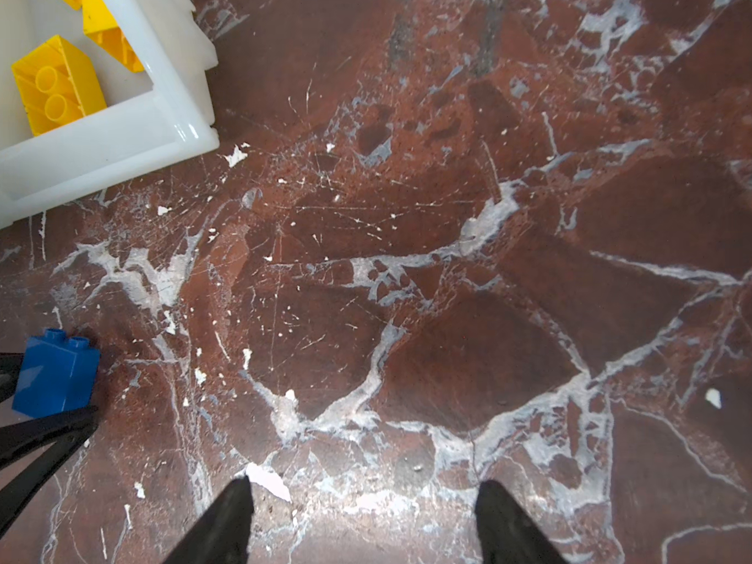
Would the NumPy slice img[:, :img.shape[1] // 2] include the yellow lego at [62, 96]? -> yes
If the gripper slid straight sideways into the yellow lego at [62, 96], which side of the yellow lego at [62, 96], as the camera sees it, would not take the hit, right or left? -> left
To approach the blue brick at [59, 369] from its side facing toward the gripper, should you come in from the left or right, in the camera's view? -> right
Which side edge of the image is the blue brick at [59, 369] not close to, right or left? -> right
